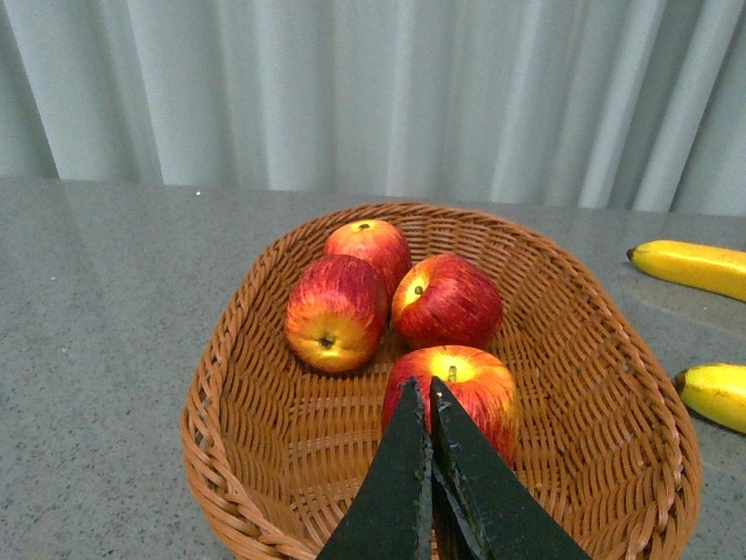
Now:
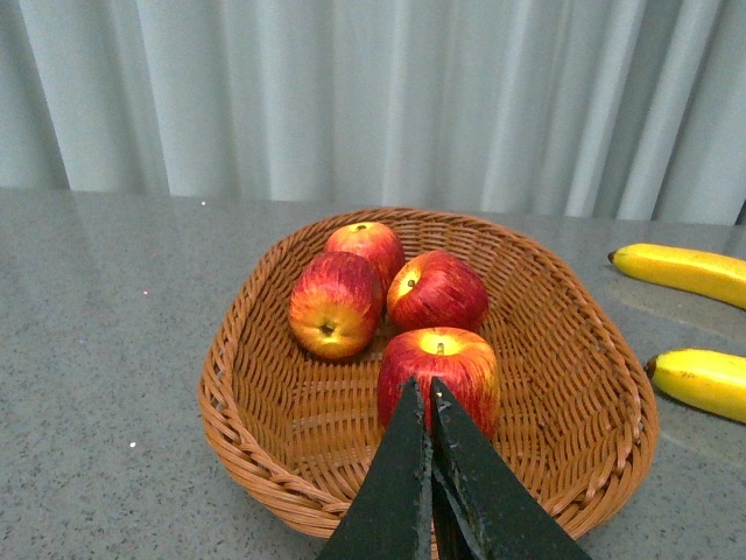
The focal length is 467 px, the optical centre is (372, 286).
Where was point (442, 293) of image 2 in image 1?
[452, 303]
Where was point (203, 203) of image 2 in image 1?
[198, 193]
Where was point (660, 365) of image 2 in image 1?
[689, 382]
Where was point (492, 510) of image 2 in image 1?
on the gripper
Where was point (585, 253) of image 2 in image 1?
[601, 249]
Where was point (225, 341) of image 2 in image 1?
[213, 361]
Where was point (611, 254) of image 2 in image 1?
[630, 251]
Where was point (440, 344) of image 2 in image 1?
[451, 367]
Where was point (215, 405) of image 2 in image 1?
[199, 441]
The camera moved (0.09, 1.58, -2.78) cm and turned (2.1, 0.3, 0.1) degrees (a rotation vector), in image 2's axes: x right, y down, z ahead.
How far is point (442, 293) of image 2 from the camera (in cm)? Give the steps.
Match in image 1: (452, 303)
Lens distortion: small
Without the rotation = (452, 303) rotated by (-2.1, -0.3, -0.1) degrees = (450, 320)
Disparity in y = 320 - 293 = 27 px
Pixels from centre = 320 - 286 = 34 px
Depth = (focal length · move down - pixels from centre · move ahead) / disparity = (467 · 1.58 - 34 · (-2.78)) / 27 = (737.86 - (-94.52)) / 27 = 832.38 / 27 = 30.8 cm
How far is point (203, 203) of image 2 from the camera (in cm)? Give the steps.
Match in image 1: (198, 193)
Lens distortion: small
Without the rotation = (198, 193) rotated by (-2.1, -0.3, -0.1) degrees = (196, 211)
Disparity in y = 211 - 203 = 8 px, too small to triangulate
Estimated depth ≈ 64.8 cm
